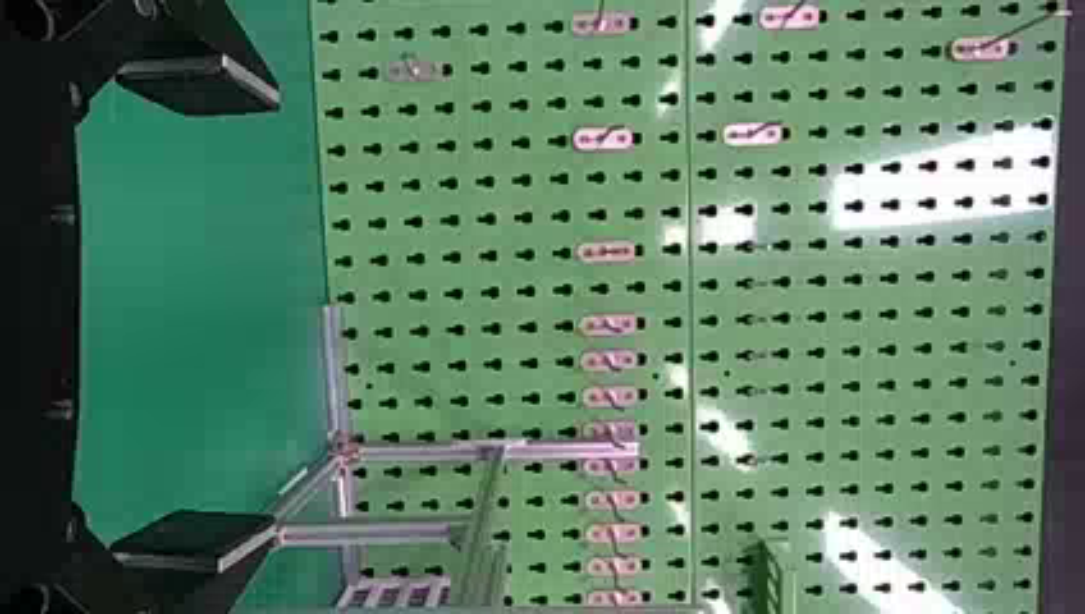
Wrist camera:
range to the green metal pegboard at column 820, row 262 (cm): 74.9
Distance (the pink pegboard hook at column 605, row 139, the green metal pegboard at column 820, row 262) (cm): 33.7
